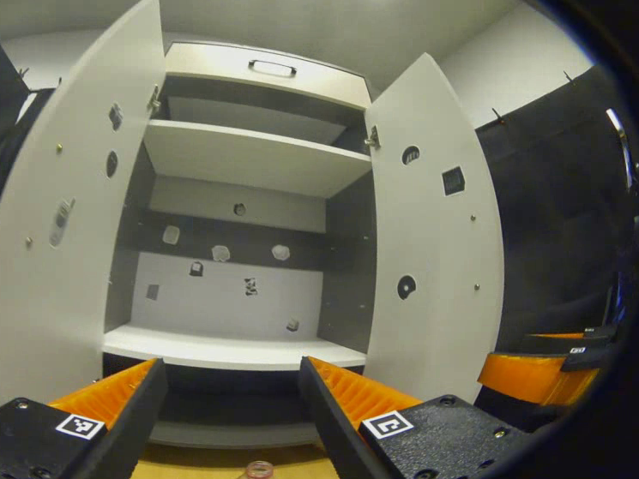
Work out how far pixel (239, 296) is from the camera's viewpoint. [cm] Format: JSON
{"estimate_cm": 65.4}
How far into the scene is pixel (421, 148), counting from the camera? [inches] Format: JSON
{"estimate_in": 16.8}
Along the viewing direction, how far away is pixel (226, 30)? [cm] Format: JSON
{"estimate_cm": 125.3}
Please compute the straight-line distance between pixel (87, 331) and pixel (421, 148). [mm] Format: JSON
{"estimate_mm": 592}
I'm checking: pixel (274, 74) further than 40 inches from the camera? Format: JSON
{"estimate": false}
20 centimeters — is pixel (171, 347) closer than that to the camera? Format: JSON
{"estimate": false}
